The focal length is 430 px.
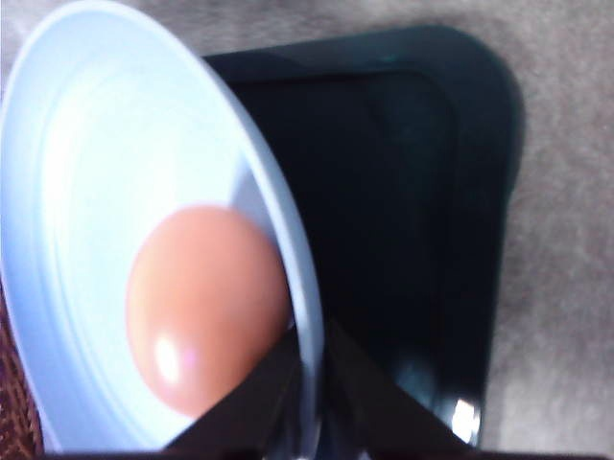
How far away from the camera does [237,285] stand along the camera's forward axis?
10.1 centimetres

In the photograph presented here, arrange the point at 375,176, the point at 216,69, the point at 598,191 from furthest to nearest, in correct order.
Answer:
1. the point at 216,69
2. the point at 375,176
3. the point at 598,191

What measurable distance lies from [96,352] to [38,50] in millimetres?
137

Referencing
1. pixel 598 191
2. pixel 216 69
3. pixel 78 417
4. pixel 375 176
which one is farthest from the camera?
pixel 78 417

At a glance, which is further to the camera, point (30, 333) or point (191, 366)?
point (30, 333)

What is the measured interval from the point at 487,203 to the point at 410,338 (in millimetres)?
43

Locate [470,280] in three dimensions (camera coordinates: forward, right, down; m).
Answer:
(0.105, 0.037, 0.012)

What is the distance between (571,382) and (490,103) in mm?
67

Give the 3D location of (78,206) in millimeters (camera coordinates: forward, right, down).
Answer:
(202, -109, -10)

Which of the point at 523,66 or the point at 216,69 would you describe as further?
the point at 216,69

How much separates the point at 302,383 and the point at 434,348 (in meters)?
0.040

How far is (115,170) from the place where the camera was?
17.9cm

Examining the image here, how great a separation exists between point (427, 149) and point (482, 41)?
0.027 metres

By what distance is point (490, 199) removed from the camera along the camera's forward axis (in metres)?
0.100

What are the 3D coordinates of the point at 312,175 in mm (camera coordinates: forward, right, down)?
(130, -1, -16)

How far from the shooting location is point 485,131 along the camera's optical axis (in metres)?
0.098

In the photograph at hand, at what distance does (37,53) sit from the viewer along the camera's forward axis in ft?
0.524

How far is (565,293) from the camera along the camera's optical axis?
0.099 metres

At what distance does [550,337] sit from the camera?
102 millimetres

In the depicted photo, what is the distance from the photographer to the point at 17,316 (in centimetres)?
21.7

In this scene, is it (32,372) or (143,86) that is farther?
(32,372)

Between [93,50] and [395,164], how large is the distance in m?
0.114

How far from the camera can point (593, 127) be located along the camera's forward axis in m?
0.092
